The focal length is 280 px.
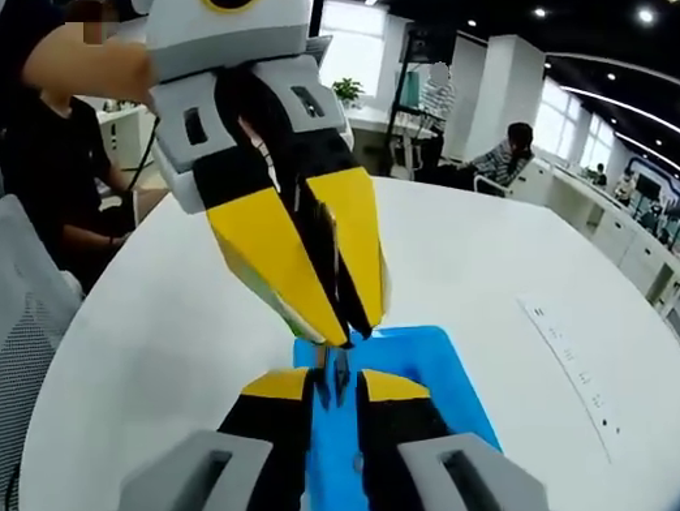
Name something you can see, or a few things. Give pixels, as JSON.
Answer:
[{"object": "tweezers", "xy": [341, 373]}]

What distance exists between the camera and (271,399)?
8.1 cm

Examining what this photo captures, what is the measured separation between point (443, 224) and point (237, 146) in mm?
494

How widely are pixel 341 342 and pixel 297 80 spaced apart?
110 millimetres

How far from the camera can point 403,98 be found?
1573mm

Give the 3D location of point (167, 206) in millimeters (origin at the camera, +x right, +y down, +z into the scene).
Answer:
(-306, -84, 415)

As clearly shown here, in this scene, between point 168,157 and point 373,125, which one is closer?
point 168,157

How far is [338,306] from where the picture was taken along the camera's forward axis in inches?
2.75

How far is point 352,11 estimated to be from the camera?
298.1 cm

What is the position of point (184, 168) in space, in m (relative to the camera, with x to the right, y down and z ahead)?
(-0.050, -0.028, 0.076)

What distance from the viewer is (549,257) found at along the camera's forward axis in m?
0.48

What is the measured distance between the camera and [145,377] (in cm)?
17.6

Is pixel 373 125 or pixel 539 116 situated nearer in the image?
pixel 373 125

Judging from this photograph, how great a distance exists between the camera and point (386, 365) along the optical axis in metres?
0.23

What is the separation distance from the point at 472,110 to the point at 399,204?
4.53 m

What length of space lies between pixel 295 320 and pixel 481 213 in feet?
2.19

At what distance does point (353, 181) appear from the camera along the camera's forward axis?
8.3 centimetres

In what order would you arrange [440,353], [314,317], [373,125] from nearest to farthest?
[314,317], [440,353], [373,125]
